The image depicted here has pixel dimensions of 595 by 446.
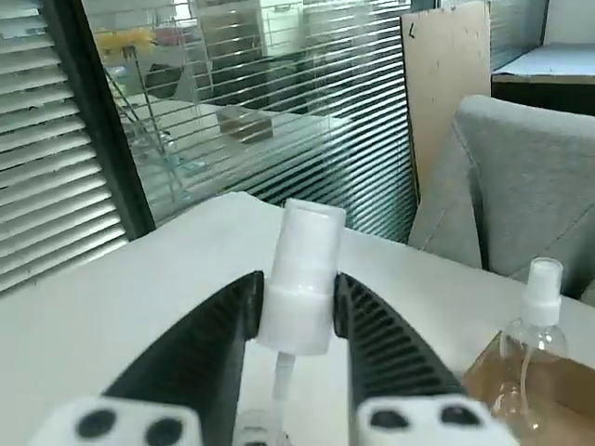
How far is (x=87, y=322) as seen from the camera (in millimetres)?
522

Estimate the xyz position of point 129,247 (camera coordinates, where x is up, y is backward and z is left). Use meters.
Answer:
(-0.040, -0.680, 0.285)

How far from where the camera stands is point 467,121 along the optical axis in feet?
1.532

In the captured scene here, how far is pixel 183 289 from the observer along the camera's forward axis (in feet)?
1.828

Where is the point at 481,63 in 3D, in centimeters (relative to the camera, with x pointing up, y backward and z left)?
(49.1, -129.7, -54.0)

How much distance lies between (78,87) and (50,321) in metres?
0.334

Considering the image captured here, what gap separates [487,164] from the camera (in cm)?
47.2

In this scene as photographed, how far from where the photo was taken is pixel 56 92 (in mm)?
605

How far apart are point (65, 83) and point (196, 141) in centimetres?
25.9

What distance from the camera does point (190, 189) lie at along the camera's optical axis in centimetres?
84.7

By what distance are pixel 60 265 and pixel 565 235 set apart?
68.0cm

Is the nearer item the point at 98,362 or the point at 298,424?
the point at 298,424

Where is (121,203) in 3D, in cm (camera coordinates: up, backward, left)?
(3.3, -69.7, 30.6)

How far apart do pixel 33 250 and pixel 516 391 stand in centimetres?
65.8

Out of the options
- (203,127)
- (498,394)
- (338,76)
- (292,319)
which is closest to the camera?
(292,319)

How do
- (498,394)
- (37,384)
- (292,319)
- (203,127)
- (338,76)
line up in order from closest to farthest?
(292,319)
(498,394)
(37,384)
(203,127)
(338,76)

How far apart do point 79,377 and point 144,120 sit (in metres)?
0.458

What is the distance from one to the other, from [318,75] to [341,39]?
0.113 m

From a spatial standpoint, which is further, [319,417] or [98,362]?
[98,362]

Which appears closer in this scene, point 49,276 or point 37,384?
point 37,384

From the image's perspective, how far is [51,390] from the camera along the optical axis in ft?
1.430

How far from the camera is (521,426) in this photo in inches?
13.04

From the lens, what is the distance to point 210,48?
79.8cm
